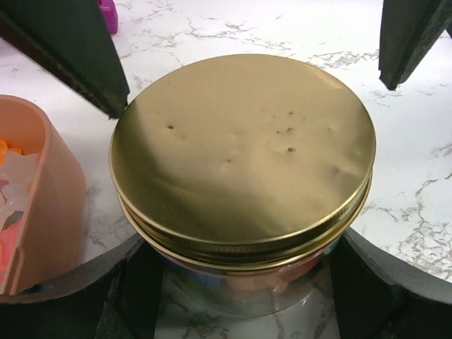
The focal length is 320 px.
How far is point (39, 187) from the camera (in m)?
0.118
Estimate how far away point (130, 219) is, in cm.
8.9
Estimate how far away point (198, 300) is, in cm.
13.5
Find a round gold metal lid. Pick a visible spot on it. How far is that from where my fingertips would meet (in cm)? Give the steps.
Where the fingertips would meet: at (249, 229), depth ≈ 14.9 cm
Round gold metal lid: at (242, 148), depth ≈ 9.2 cm
Forward = object depth - fingertip depth = 9.2 - 14.9 = -5.7 cm
Right of the fingertips ≈ -0.1 cm
Down from the fingertips ≈ -3.1 cm
Straight-line distance = √(forward² + right² + down²) = √((-5.7)² + (-0.1)² + (-3.1)²) = 6.5 cm
